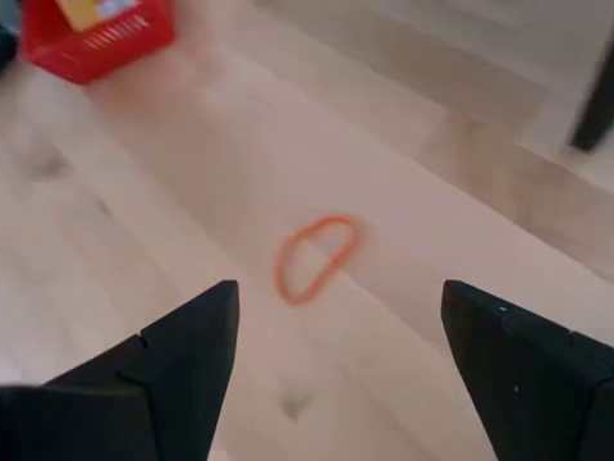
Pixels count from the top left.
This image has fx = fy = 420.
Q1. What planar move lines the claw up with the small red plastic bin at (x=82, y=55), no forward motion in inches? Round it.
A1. left 9, up 3

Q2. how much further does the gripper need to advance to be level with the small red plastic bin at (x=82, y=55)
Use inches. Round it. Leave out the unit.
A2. 14

